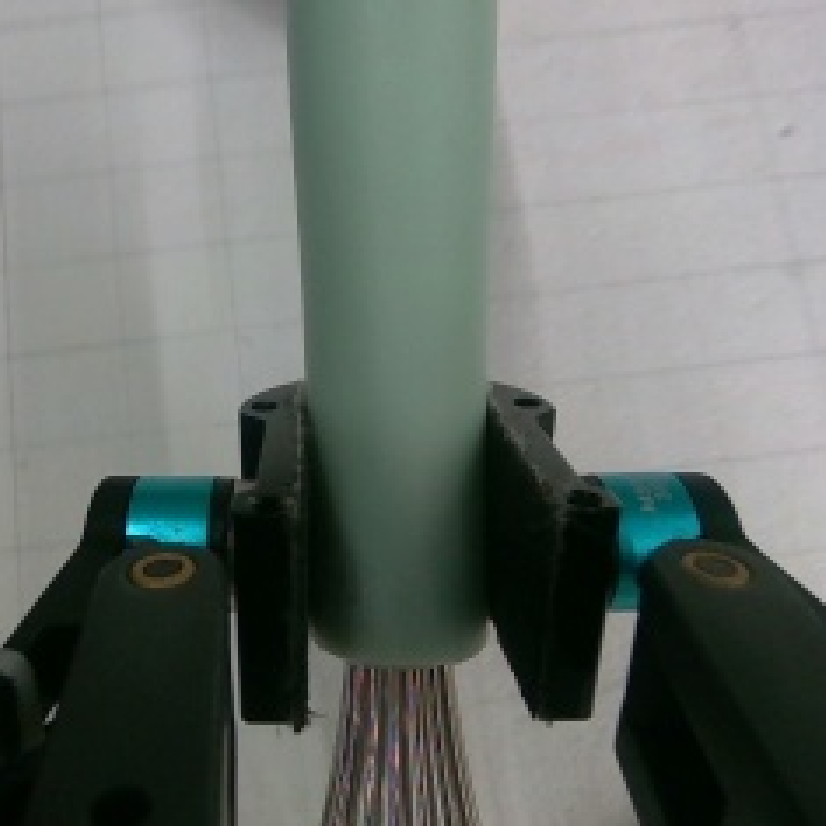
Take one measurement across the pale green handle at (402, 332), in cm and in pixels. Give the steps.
Actual size ~ 2.1 cm
Edge pixels: (306, 332), (484, 332)
Size in the image = 484 - 306 = 178 px
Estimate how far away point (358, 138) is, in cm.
8.2
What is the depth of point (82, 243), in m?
0.163
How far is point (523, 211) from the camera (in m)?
0.162
